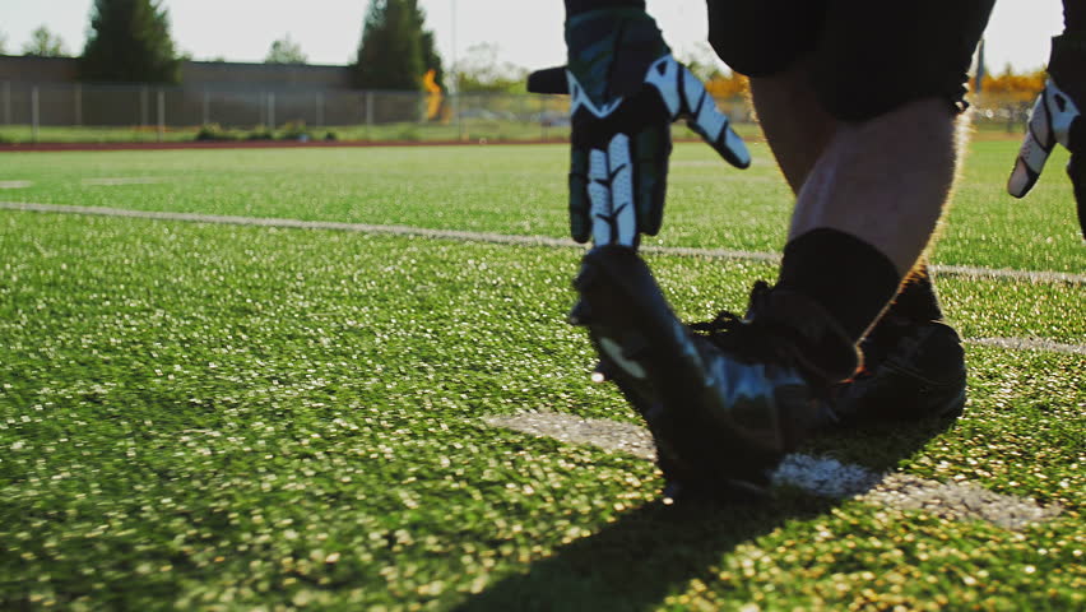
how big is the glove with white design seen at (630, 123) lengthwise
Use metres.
0.20m
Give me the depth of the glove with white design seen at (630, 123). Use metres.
1.33m
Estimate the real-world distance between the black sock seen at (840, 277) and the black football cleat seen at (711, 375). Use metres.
0.18m
